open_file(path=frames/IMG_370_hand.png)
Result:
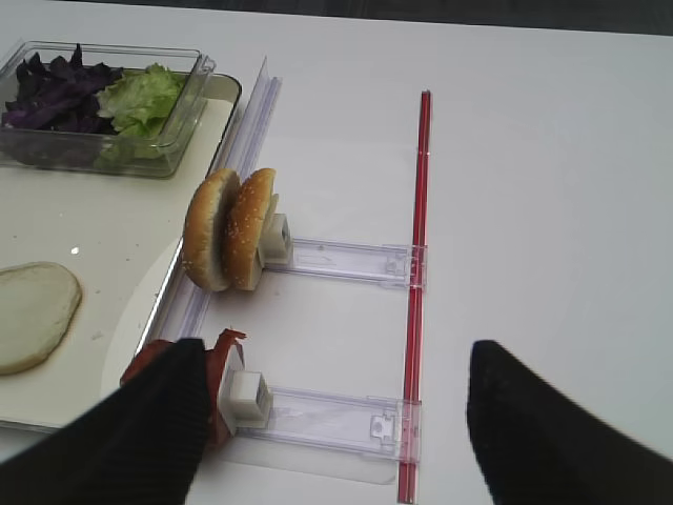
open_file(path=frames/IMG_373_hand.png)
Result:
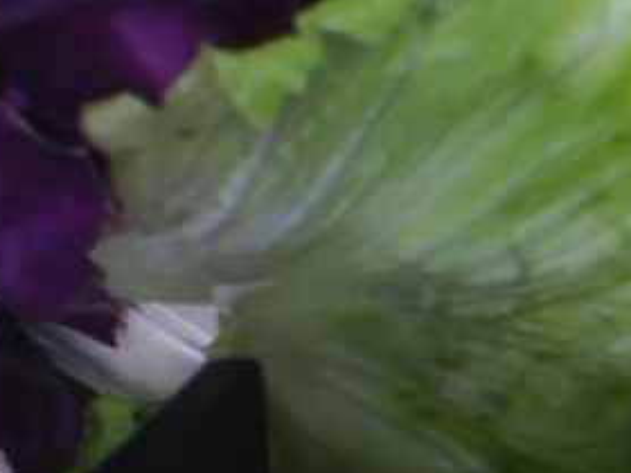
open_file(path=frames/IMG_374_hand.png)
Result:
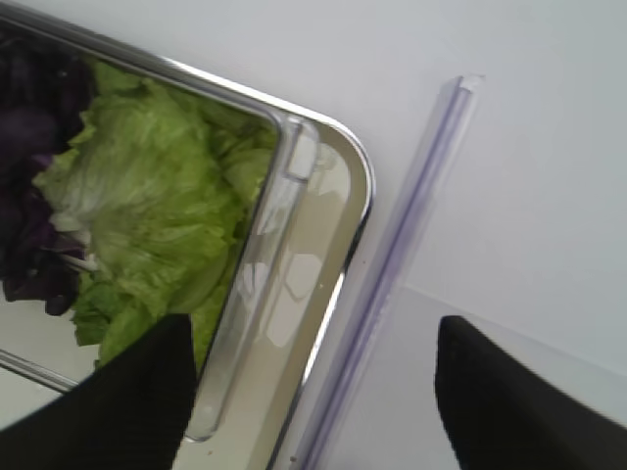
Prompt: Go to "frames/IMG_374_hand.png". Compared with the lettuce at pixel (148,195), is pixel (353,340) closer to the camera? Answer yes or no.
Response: No

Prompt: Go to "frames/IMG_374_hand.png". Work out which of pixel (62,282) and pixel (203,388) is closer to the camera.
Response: Pixel (203,388)

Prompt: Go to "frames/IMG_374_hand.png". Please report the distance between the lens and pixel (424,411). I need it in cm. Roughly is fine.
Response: ~23cm

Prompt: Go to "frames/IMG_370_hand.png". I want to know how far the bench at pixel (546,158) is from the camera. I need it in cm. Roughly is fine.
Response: ~48cm

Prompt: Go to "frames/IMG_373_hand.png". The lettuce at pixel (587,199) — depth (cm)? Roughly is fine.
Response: ~11cm

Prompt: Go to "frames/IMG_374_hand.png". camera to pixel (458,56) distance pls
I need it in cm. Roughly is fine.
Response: ~21cm

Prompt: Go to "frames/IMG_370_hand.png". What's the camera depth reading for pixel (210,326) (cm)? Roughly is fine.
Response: ~38cm

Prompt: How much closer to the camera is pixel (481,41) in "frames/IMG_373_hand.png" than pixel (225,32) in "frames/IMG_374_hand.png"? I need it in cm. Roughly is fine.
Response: 11cm

